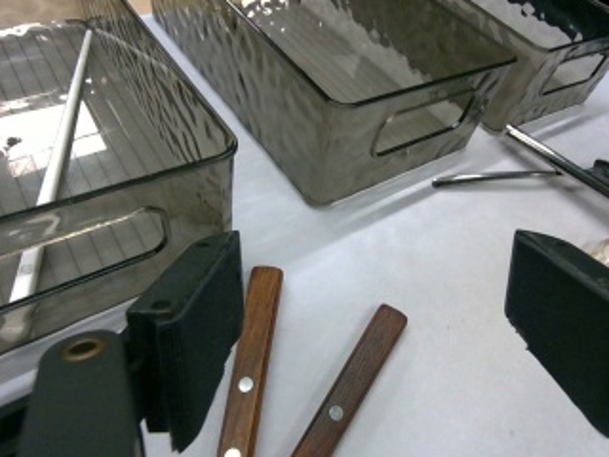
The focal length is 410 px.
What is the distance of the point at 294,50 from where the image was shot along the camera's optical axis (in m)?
0.365

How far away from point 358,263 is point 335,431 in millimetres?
92

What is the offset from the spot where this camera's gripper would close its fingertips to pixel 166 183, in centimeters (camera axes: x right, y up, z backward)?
(-7.1, 2.4, -4.6)

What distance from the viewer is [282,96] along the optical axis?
232mm

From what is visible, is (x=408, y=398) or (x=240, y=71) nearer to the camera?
(x=408, y=398)

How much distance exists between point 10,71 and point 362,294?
27.7cm

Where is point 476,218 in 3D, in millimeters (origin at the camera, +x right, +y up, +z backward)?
(116, 7, -268)

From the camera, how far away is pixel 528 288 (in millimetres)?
87

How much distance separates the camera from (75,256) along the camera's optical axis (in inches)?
8.34

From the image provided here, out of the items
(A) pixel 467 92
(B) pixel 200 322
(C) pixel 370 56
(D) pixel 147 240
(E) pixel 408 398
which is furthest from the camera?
(C) pixel 370 56

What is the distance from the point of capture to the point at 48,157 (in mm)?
252

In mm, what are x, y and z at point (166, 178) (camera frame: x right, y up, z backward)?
(-50, 18, -156)

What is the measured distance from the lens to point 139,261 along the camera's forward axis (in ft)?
0.604

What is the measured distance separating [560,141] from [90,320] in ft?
1.207

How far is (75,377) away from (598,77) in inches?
17.80

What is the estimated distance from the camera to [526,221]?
0.272 m

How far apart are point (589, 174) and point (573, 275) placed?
0.265m

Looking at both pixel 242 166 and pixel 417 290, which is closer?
pixel 417 290

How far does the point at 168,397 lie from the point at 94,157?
0.222 meters

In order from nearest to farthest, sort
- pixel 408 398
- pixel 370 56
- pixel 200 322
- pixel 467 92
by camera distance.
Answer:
pixel 200 322 < pixel 408 398 < pixel 467 92 < pixel 370 56

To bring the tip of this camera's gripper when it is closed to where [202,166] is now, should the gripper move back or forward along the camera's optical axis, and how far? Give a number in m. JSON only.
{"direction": "forward", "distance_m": 0.050}

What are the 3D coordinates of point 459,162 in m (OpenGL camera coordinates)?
(0.117, 0.050, -0.302)

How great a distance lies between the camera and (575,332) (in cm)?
7.4

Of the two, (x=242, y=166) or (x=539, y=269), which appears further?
(x=242, y=166)

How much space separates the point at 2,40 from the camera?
1.035 feet

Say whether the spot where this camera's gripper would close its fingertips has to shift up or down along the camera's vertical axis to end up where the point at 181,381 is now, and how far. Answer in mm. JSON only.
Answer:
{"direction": "down", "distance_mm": 18}

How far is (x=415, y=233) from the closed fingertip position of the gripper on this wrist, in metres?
0.149
